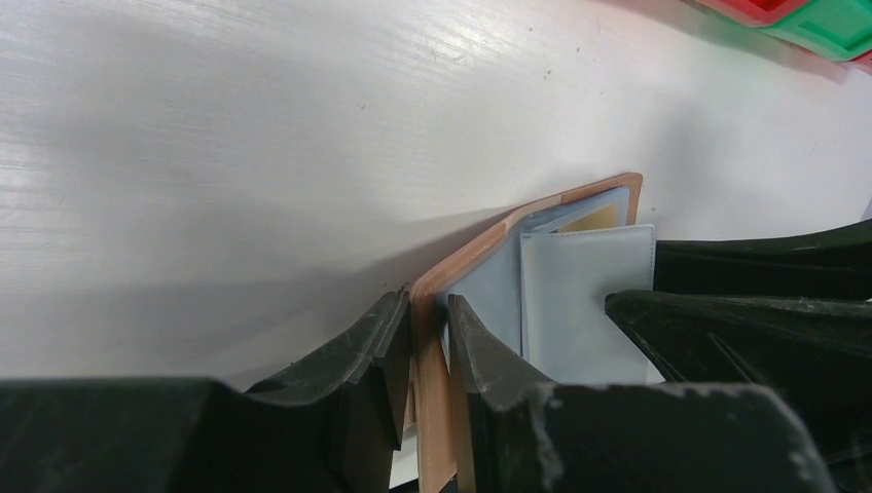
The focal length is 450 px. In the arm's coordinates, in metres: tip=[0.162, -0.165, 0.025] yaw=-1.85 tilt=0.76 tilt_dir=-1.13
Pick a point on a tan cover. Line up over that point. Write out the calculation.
Tan cover: at (431, 390)
Going straight down, the gripper lands at: (428, 301)
Gap right in the picture ≈ -0.005 m
Gap up in the picture ≈ -0.031 m
Picture right, in the arm's axes = (cos(yaw), sin(yaw)) = (cos(-1.85), sin(-1.85)) = (-0.276, -0.961)
Picture up, in the arm's axes = (-sin(yaw), cos(yaw)) = (0.961, -0.276)
Move = gap right · picture right + gap up · picture up = -0.005 · (-0.276, -0.961) + (-0.031) · (0.961, -0.276) = (-0.028, 0.013) m
Target = tip + move = (0.162, -0.165) + (-0.028, 0.013) = (0.134, -0.152) m
Distance to move = √((-0.028)² + 0.013²) = 0.031 m
Lined up already (within 0.02 m)? 0.031 ≥ 0.02, so no
